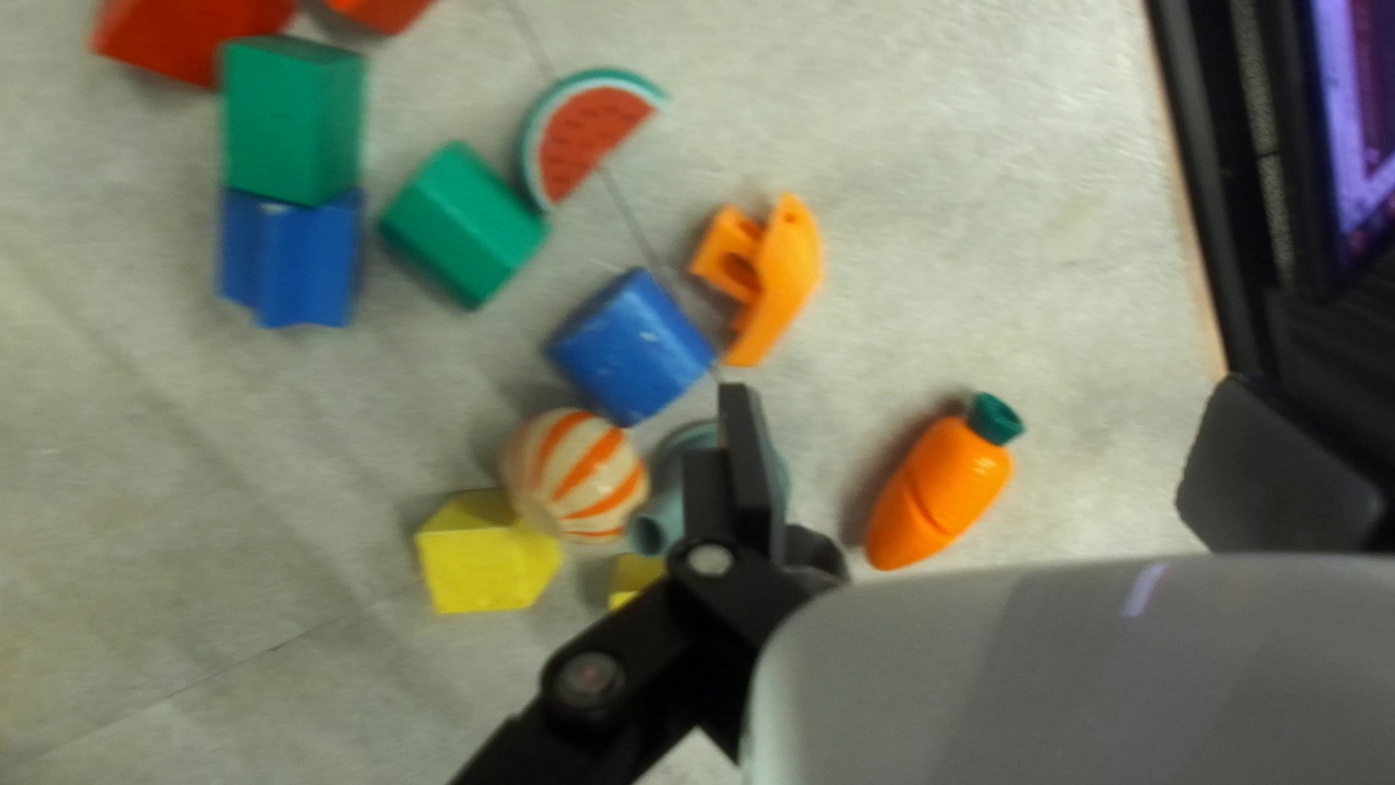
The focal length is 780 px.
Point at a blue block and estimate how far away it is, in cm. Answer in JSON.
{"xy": [633, 347], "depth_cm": 25.9}
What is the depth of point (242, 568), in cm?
33.9
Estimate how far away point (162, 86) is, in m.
0.25
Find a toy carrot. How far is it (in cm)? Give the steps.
Position in the image: (938, 492)
Edges: (903, 457), (979, 517)
Size in the image = sqrt((979 - 903)**2 + (517 - 457)**2) = 97 px
Actual size ~ 3.4 cm
Depth = focal length * actual size / size in the image = 780 * 3.4 / 97 = 27.3 cm
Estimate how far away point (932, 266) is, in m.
0.28
